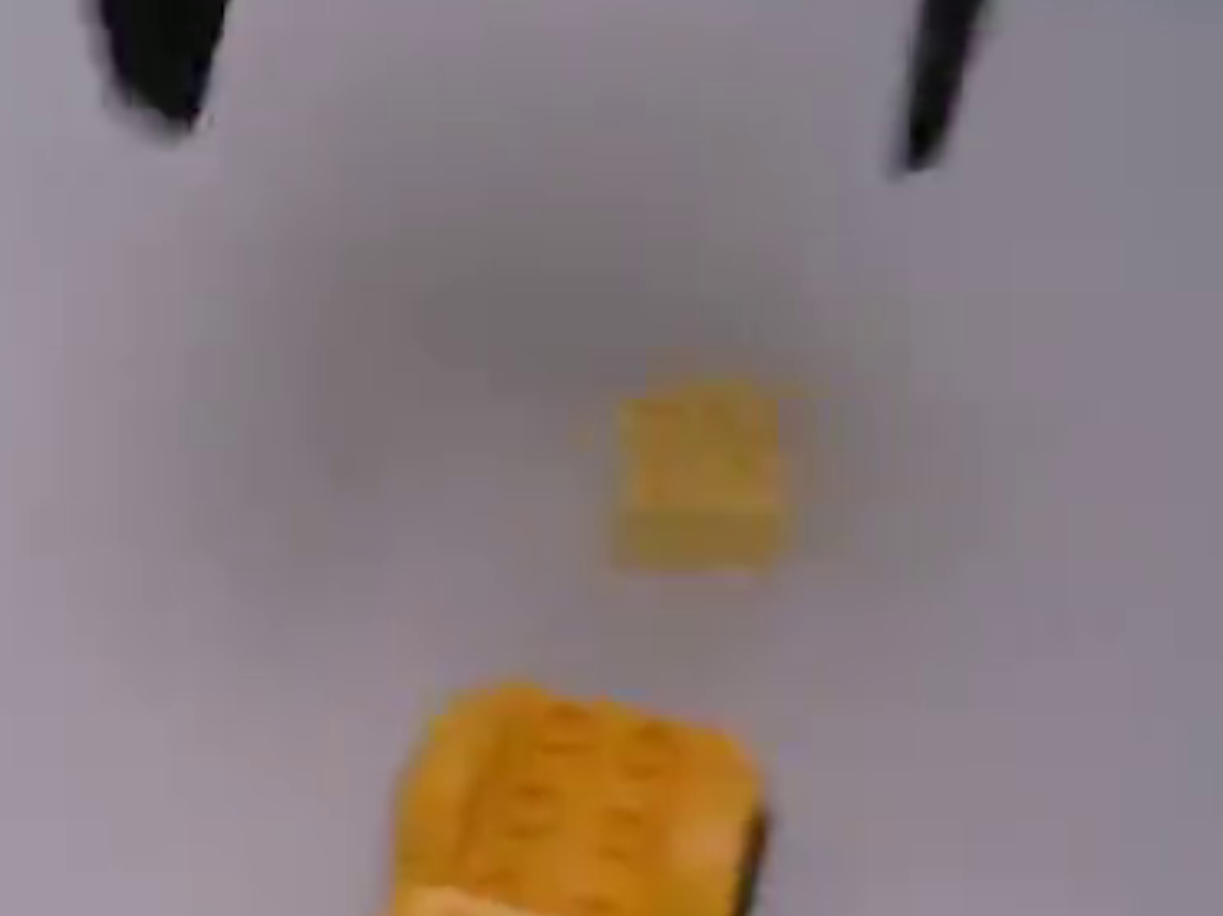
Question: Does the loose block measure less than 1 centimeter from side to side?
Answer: No.

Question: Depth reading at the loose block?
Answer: 25.8 centimeters.

